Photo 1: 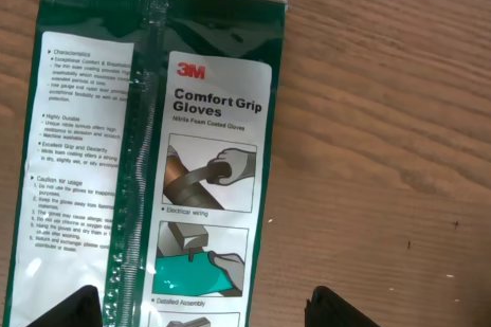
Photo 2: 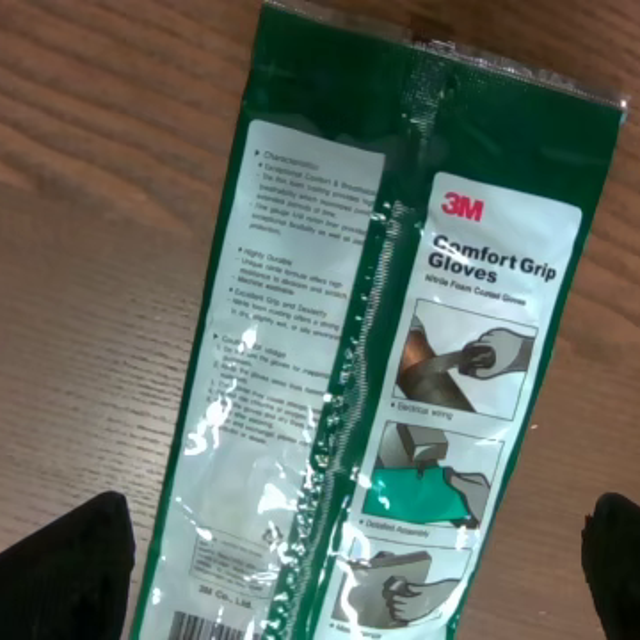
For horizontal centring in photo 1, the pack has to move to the right.
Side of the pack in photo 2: right.
